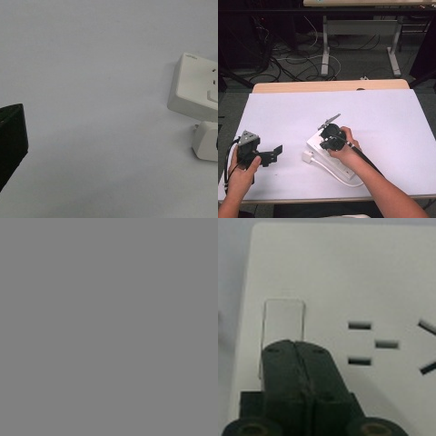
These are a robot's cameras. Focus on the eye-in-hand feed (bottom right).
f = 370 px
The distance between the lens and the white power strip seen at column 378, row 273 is 14.0 cm.
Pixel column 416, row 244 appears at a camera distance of 14.5 cm.
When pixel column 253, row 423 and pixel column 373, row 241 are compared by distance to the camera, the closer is pixel column 253, row 423.
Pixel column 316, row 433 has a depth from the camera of 7.0 cm.
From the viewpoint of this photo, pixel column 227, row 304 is 15.7 cm away.
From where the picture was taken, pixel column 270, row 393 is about 7.3 cm away.
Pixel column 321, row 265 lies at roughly 13.9 cm from the camera.
